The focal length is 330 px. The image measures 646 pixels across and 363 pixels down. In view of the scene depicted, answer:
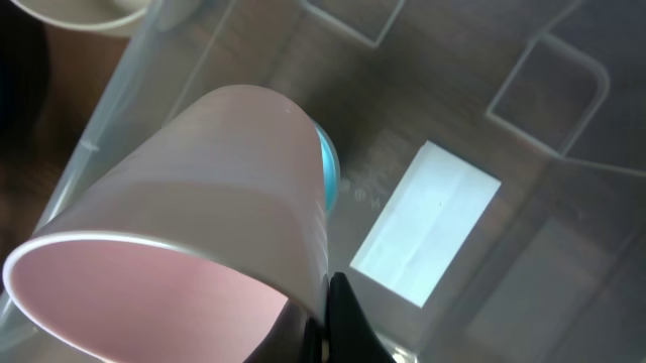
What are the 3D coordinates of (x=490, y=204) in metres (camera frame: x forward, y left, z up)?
(0.268, -0.140, -0.020)

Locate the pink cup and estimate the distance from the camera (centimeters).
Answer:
[193, 222], 7.0 centimeters

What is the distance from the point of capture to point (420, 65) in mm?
262

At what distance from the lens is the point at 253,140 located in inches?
3.97

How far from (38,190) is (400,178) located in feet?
1.067

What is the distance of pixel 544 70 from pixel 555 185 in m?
0.092

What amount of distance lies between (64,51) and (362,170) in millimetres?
280

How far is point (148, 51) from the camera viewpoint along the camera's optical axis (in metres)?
0.149

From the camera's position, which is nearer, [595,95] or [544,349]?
[595,95]

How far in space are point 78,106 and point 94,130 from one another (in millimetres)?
178

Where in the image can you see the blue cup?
[328,171]

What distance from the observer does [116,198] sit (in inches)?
2.92

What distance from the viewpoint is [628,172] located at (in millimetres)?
259

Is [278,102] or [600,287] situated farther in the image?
[600,287]

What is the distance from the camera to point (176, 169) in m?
0.083

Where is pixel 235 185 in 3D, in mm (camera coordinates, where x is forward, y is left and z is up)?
(83, 21, -1)

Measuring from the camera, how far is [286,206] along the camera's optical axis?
87mm

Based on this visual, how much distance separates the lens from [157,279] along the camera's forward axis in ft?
0.403
